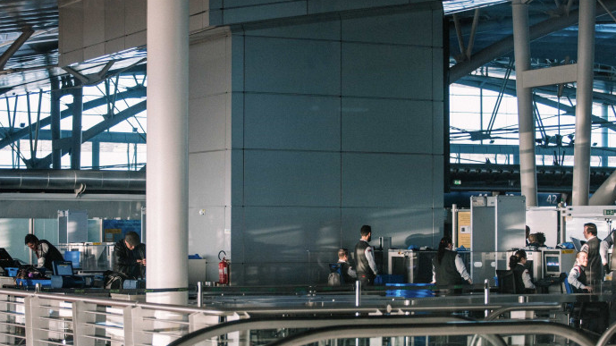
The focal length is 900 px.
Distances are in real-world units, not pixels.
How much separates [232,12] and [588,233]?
694cm

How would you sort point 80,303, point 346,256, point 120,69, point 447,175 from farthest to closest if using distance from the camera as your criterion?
point 120,69
point 447,175
point 346,256
point 80,303

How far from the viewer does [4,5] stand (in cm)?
1907

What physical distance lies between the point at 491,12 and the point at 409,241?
23768 millimetres

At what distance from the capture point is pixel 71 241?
1109 inches

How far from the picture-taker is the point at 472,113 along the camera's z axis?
56.2 m

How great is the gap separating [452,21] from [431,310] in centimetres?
2921

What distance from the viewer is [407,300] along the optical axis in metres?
10.0

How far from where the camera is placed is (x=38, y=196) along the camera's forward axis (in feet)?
101

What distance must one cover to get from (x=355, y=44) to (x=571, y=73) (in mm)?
10381

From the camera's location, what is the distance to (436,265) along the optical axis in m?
13.8

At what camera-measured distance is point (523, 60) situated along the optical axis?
1058 inches

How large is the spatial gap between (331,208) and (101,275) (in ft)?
20.2

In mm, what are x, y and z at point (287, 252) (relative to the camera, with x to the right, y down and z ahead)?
(-377, 1460, 16492)

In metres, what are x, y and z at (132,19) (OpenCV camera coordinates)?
(-3.37, -2.96, 17.31)

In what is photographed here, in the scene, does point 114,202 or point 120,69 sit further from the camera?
point 120,69

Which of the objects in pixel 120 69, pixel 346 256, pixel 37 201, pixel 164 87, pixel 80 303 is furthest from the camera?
pixel 120 69

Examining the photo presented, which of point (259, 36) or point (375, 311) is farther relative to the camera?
point (259, 36)

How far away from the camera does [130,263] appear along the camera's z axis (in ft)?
47.9

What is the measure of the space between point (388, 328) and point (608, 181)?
1056 inches

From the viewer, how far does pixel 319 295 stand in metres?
12.5

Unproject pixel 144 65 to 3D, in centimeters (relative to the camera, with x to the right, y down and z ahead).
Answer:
(-841, -551, 4623)

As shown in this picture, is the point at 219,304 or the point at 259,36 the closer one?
the point at 219,304
